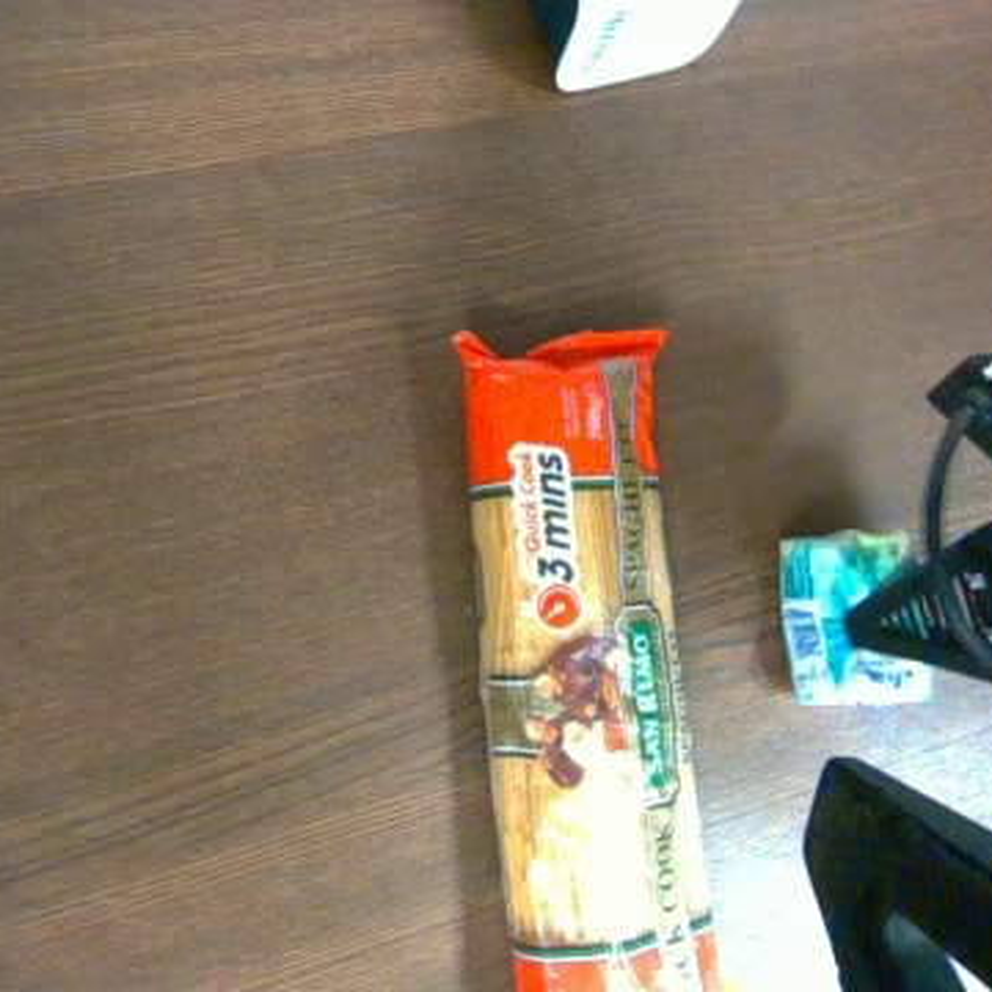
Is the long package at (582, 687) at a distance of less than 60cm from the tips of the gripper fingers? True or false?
true
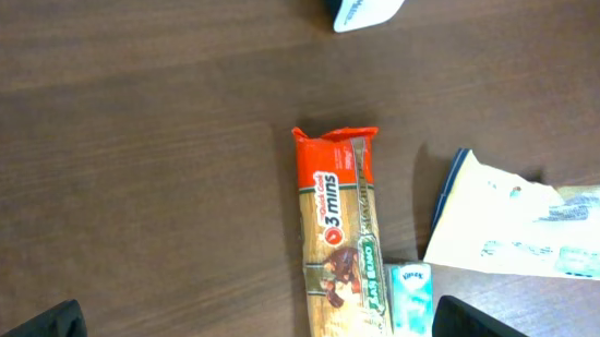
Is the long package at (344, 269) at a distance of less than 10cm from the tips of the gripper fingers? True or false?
false
